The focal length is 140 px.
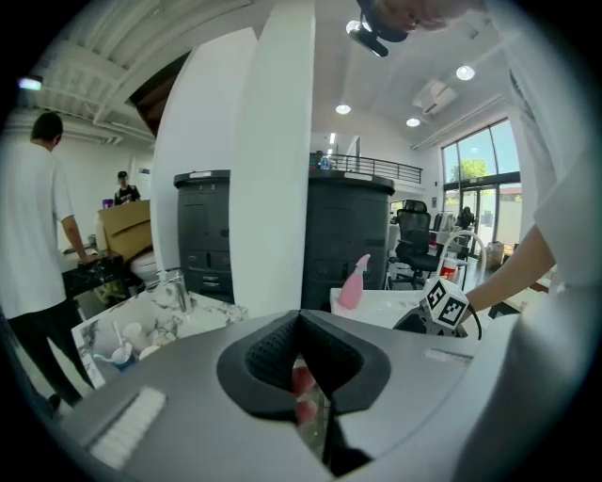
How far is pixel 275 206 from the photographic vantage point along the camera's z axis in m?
0.374

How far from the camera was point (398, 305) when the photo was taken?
1.647 ft

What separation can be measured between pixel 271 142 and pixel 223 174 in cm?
39.4

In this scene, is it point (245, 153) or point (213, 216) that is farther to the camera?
point (213, 216)

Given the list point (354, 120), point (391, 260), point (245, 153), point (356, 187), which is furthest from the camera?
point (354, 120)

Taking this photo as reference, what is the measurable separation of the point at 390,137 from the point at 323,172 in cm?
690.0

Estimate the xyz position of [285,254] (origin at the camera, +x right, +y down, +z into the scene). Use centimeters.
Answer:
(-4.5, 3.8, 39.5)

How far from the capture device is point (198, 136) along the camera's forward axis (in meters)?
0.779

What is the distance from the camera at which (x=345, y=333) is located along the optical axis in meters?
0.067

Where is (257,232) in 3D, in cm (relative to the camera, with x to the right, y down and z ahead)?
(-12.5, -2.5, 39.0)

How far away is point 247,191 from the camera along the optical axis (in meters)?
0.371

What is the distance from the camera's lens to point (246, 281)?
0.424 metres

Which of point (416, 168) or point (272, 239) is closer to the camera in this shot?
point (272, 239)

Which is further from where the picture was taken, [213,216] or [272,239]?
[213,216]

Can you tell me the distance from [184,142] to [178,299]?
1.105 metres

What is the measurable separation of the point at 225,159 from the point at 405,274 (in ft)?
8.038

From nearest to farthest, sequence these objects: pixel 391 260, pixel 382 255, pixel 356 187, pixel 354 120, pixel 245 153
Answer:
pixel 245 153, pixel 356 187, pixel 382 255, pixel 391 260, pixel 354 120

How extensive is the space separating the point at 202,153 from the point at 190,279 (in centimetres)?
87.1

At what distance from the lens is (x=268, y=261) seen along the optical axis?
0.403 m

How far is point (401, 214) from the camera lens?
63.14 inches

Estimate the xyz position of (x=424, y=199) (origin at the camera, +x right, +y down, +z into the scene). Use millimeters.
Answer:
(5412, -1848, 4959)

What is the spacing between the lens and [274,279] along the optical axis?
41.3 centimetres

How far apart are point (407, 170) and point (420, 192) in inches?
44.36
